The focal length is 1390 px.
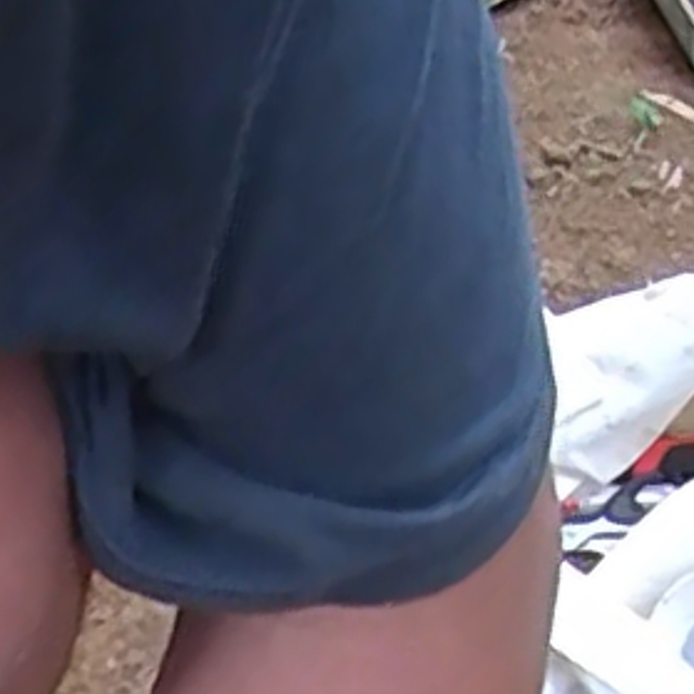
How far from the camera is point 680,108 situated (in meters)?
0.973

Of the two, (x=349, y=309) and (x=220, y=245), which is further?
(x=349, y=309)

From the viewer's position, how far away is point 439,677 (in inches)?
10.43

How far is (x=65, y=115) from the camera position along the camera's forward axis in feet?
0.569

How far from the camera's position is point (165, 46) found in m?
0.176

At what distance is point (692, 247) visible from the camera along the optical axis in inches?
33.33

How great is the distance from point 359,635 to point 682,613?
29.6cm

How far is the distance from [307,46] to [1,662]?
0.107 meters

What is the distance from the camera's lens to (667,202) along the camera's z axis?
34.75 inches

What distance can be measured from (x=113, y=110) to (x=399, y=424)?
0.082 metres

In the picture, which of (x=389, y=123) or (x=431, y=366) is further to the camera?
(x=431, y=366)

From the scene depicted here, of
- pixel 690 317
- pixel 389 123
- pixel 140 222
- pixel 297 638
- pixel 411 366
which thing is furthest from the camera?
pixel 690 317

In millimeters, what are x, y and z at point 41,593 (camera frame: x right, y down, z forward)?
(-48, 39, 225)

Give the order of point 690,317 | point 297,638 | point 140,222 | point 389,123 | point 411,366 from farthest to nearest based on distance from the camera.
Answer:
point 690,317
point 297,638
point 411,366
point 389,123
point 140,222

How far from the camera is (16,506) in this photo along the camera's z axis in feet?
0.705

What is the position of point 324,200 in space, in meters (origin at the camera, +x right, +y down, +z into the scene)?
(-0.003, -0.021, 0.203)

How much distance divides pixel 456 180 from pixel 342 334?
0.031 meters

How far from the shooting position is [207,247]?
0.193 meters

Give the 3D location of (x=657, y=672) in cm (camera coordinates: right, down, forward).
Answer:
(11.6, 12.2, 51.3)

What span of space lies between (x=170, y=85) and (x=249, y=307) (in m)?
0.041

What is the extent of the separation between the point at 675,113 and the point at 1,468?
829 millimetres

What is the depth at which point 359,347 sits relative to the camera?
0.227 metres
